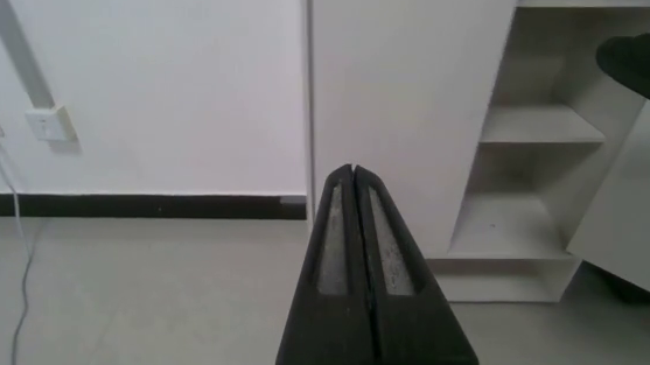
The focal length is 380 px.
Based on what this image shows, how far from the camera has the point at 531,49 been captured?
2.684ft

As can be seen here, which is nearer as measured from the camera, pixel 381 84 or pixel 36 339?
pixel 381 84

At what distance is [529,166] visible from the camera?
3.112 feet

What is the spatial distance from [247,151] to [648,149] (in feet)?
2.601

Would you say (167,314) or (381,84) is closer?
(381,84)

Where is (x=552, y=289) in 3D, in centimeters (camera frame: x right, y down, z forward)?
(53.2, 25.1, 87.6)

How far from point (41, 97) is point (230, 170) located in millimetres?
456

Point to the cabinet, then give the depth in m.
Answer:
[405,97], 0.573 m

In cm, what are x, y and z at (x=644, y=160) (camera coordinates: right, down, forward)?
(53.1, -3.7, 62.8)

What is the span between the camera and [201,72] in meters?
0.848

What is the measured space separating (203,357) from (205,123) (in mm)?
523

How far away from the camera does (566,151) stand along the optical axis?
0.802 meters

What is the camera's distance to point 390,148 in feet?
2.042

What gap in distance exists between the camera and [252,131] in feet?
3.024

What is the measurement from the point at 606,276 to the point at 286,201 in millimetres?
827

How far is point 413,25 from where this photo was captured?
517 mm

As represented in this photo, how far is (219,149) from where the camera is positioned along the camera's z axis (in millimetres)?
947

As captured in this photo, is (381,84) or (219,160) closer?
(381,84)
